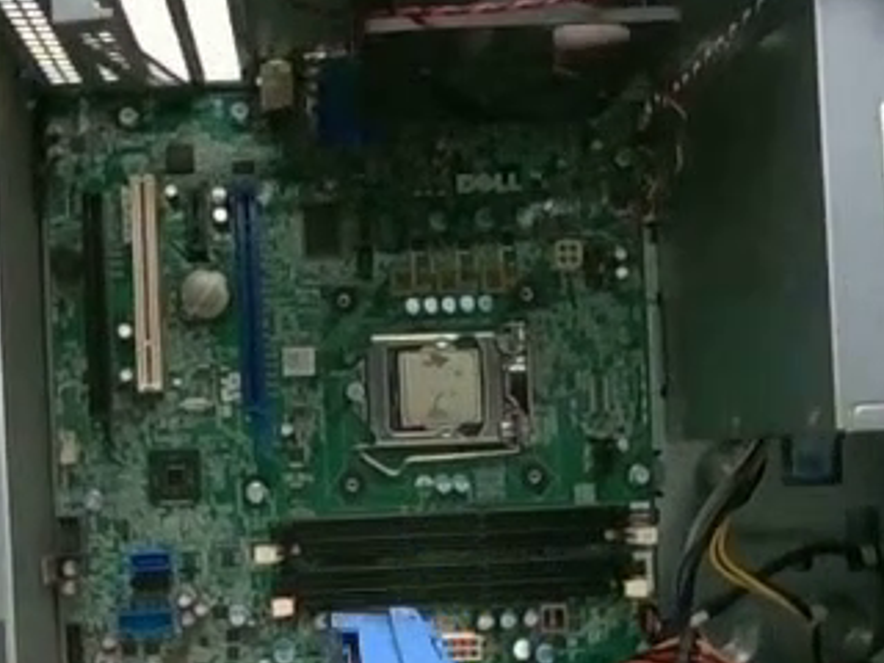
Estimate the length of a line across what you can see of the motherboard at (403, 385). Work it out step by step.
True size ~ 24.5 cm
Endpoints: (53, 397), (649, 377)
Size in the image = sqrt((649 - 53)**2 + (397 - 377)**2) = 596 px
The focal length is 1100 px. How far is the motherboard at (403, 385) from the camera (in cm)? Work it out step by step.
Distance = focal length * true size / size in the image = 1100 * 24.5 / 596 = 45.2 cm
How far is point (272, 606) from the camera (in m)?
0.427
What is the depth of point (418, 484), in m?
0.449
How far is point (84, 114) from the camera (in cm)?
44.5
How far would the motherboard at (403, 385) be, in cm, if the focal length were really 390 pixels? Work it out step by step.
Distance = focal length * true size / size in the image = 390 * 24.5 / 596 = 16.0 cm
